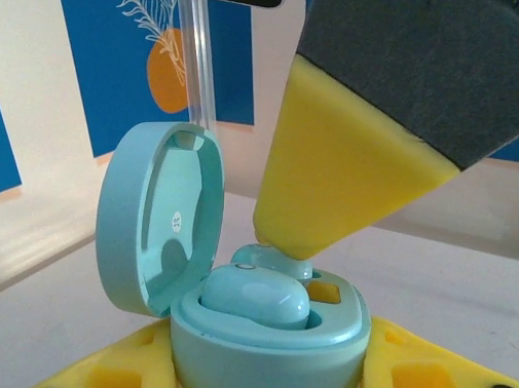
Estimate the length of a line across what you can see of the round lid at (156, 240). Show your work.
True size ≈ 3.6 cm
Edges: (147, 314), (171, 122)
Apparent size = sqrt((171 - 147)^2 + (314 - 122)^2) = 193 px
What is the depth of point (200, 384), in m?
0.07
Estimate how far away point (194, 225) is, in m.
0.11
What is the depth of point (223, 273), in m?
0.08
